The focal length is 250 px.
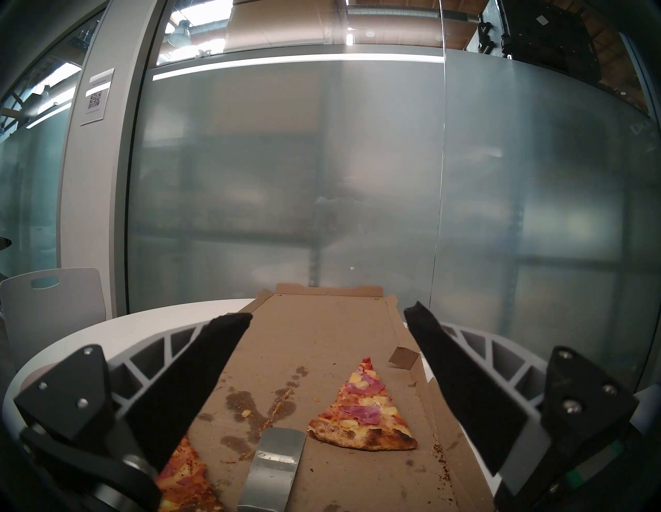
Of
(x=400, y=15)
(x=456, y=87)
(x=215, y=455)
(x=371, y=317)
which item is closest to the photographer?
(x=215, y=455)

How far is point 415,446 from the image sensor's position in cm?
26.5

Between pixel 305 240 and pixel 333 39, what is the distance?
86.8 centimetres

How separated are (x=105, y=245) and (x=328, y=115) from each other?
1155 mm

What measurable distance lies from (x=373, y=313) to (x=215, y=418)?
0.536 m

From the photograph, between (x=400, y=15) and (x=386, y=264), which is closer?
(x=386, y=264)

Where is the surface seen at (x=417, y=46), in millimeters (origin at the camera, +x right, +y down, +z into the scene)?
(342, -772, 833)

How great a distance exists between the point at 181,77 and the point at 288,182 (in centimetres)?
72.9

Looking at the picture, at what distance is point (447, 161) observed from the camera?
2.801ft

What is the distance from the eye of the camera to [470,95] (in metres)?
0.817

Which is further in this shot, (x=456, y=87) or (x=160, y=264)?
(x=160, y=264)

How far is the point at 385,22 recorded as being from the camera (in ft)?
3.376

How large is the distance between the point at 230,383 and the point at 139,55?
1501 mm

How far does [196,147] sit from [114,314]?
0.868 metres

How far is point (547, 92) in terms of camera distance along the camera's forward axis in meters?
0.756

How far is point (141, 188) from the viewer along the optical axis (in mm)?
1068

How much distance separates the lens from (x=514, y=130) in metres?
0.799

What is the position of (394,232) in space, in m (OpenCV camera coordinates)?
(0.248, -0.067, 0.907)

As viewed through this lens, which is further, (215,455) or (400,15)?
(400,15)

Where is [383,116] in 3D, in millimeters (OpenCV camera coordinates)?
(205, -490, 880)

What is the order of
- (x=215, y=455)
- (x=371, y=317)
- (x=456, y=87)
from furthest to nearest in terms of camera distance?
(x=456, y=87) > (x=371, y=317) > (x=215, y=455)

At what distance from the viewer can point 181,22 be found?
3.470ft
